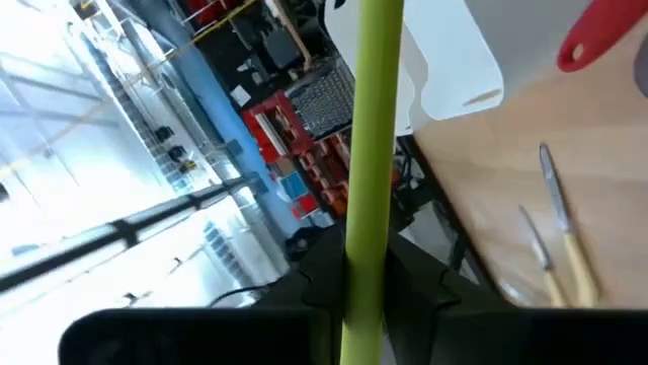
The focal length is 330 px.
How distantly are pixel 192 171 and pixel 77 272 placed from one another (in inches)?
116.19

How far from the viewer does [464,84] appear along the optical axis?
299mm

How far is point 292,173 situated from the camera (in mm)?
2452

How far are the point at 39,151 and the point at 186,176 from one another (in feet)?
6.240

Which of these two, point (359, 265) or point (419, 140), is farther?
point (419, 140)

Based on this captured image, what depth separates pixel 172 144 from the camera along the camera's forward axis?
4.705m

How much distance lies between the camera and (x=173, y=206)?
289.4 cm

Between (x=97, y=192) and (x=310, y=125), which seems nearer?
(x=310, y=125)

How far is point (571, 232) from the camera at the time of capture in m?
0.357

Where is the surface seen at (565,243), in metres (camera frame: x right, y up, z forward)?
(0.274, -0.066, 0.371)

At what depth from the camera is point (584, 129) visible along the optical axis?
0.877ft

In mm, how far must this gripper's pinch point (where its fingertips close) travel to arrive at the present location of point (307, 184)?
2406

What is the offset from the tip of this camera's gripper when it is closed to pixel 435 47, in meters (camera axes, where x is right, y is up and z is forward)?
(0.091, 0.146, 0.193)

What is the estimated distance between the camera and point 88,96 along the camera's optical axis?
3880 mm

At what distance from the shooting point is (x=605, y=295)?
37.2 centimetres

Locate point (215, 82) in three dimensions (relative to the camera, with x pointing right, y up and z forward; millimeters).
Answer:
(-1621, 1510, 4807)

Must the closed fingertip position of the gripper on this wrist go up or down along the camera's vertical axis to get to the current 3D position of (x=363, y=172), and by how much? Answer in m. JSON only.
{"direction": "up", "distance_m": 0.022}

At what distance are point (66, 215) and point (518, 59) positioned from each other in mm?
3484

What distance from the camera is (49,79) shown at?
3391mm

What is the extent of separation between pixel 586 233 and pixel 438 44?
0.252 metres

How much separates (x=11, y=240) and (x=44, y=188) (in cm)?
59.2

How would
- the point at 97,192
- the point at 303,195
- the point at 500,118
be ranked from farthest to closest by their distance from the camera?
the point at 97,192
the point at 303,195
the point at 500,118

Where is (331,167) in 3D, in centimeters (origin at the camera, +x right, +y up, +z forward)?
(4.8, 14.0, 258.9)

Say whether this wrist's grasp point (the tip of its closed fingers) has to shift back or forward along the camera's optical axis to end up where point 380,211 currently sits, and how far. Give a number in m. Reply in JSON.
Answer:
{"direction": "back", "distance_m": 0.028}

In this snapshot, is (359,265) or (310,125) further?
(310,125)

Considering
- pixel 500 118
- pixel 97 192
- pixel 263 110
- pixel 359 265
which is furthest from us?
pixel 97 192

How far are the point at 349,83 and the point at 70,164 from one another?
3505 millimetres
